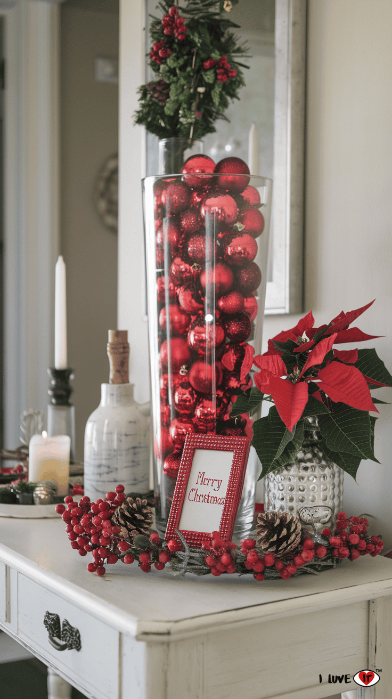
Find the distance between the cork stopper at pixel column 118, row 356 and the red glitter picture frame at pixel column 229, row 492.
Options: 0.45 m | 0.08 m | 0.25 m | 0.14 m
Answer:
0.45 m
what's the real distance the pine cone at pixel column 132, row 518 to the white ceramic bottle at pixel column 117, row 430
Options: 0.08 m | 0.04 m | 0.32 m | 0.16 m
Answer:
0.32 m
What's the overall length of the cork stopper?
Options: 0.10 m | 0.20 m
Answer:
0.10 m
Along the viewing direction, how far away is the cork stopper?
Options: 1.84 m | 7.13 m | 3.62 m | 14.04 m
Answer:
1.84 m
